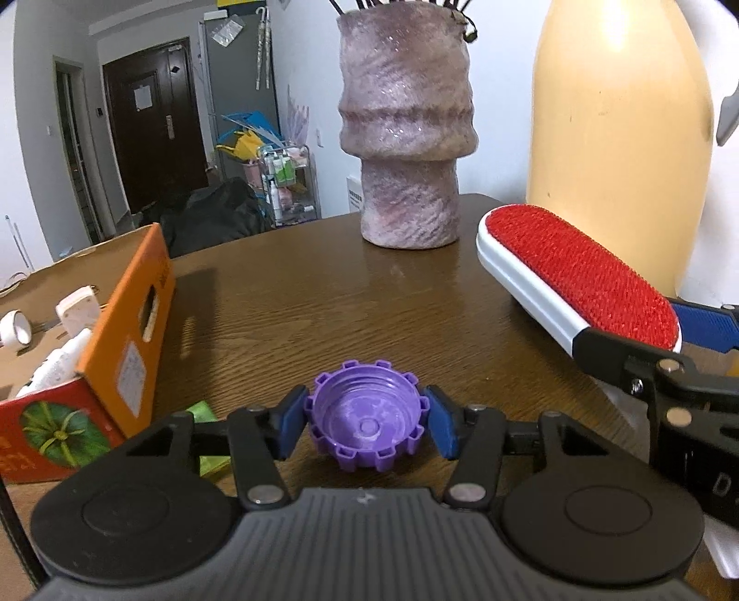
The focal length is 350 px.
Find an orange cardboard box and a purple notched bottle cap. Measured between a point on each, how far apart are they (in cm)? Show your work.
Orange cardboard box: at (139, 315), depth ~ 19.5 cm
Purple notched bottle cap: at (367, 419), depth ~ 14.6 cm
Difference across the image ~ 15.9 cm
Depth difference = 19.5 - 14.6 = 4.9 cm
Straight-line distance = sqrt(difference across the image**2 + depth difference**2) = sqrt(15.9**2 + 4.9**2) = 16.6 cm
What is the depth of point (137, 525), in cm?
4.2
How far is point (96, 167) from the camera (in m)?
2.629
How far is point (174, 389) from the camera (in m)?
0.201
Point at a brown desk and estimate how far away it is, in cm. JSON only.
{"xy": [324, 301], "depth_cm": 27.9}
